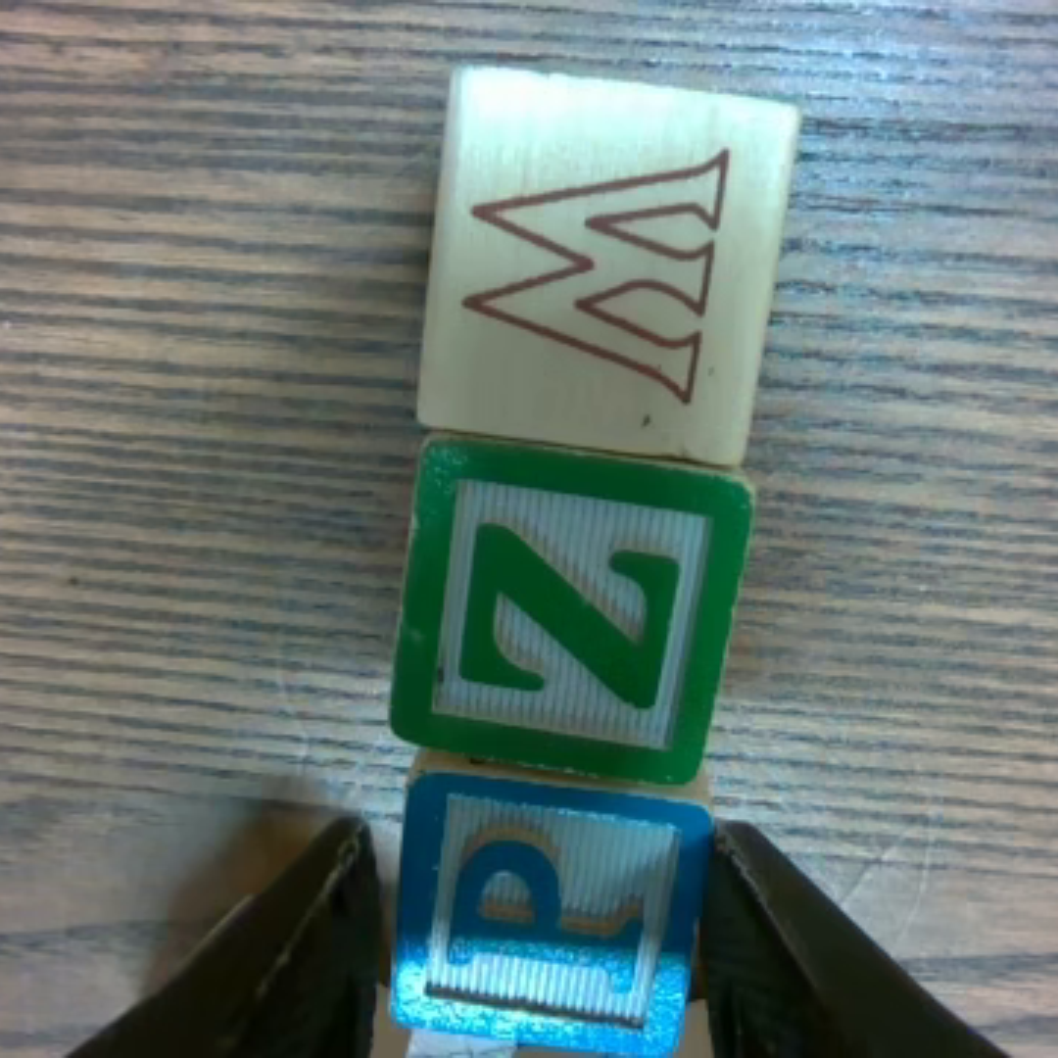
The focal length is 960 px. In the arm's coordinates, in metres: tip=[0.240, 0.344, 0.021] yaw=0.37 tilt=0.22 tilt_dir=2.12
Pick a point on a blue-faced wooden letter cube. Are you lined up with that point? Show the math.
Blue-faced wooden letter cube: at (553, 868)
Going straight down, the gripper lands at: (533, 874)
Error right in the picture ≈ 0.003 m
Error up in the picture ≈ 0.001 m
Picture right, in the arm's axes = (cos(yaw), sin(yaw)) = (cos(0.37), sin(0.37)) = (0.932, 0.362)
Picture up, in the arm's axes = (-sin(yaw), cos(yaw)) = (-0.362, 0.932)
Move = error right · picture right + error up · picture up = 0.003 · (0.932, 0.362) + 0.001 · (-0.362, 0.932) = (0.002, 0.002) m
New position = tip + move = (0.240, 0.344) + (0.002, 0.002) = (0.242, 0.346) m
Length of the move = √(0.002² + 0.002²) = 0.003 m
Lined up (within 0.02 m)? 0.003 < 0.02, so yes
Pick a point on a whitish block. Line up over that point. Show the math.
Whitish block: at (612, 180)
Going straight down, the gripper lands at: (533, 874)
Error right in the picture ≈ 0.007 m
Error up in the picture ≈ 0.065 m
Picture right, in the arm's axes = (cos(yaw), sin(yaw)) = (cos(0.37), sin(0.37)) = (0.932, 0.362)
Picture up, in the arm's axes = (-sin(yaw), cos(yaw)) = (-0.362, 0.932)
Move = error right · picture right + error up · picture up = 0.007 · (0.932, 0.362) + 0.065 · (-0.362, 0.932) = (-0.017, 0.063) m
New position = tip + move = (0.240, 0.344) + (-0.017, 0.063) = (0.223, 0.407) m
Length of the move = √((-0.017)² + 0.063²) = 0.065 m
Lined up before moving (within 0.02 m)? 0.065 ≥ 0.02, so no
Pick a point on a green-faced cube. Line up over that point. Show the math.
Green-faced cube: at (580, 548)
Going straight down, the gripper lands at: (533, 874)
Error right in the picture ≈ 0.004 m
Error up in the picture ≈ 0.034 m
Picture right, in the arm's axes = (cos(yaw), sin(yaw)) = (cos(0.37), sin(0.37)) = (0.932, 0.362)
Picture up, in the arm's axes = (-sin(yaw), cos(yaw)) = (-0.362, 0.932)
Move = error right · picture right + error up · picture up = 0.004 · (0.932, 0.362) + 0.034 · (-0.362, 0.932) = (-0.009, 0.033) m
New position = tip + move = (0.240, 0.344) + (-0.009, 0.033) = (0.231, 0.377) m
Length of the move = √((-0.009)² + 0.033²) = 0.034 m
Lined up before moving (within 0.02 m)? 0.034 ≥ 0.02, so no
